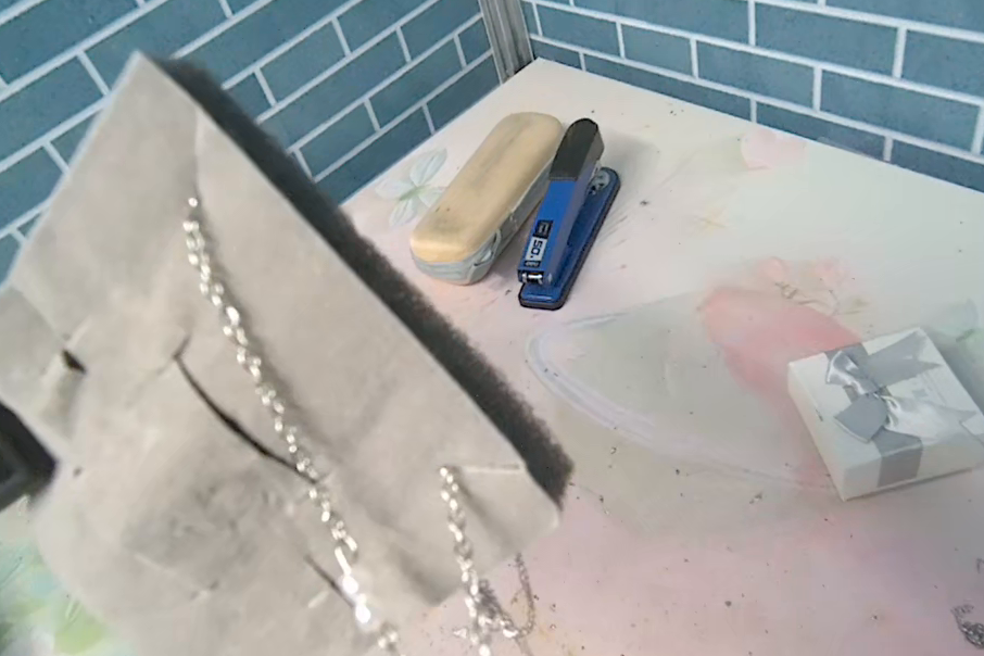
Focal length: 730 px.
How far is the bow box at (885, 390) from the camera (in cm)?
38.5
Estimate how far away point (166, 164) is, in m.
0.087
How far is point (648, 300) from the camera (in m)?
0.543
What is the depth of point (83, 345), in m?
0.099
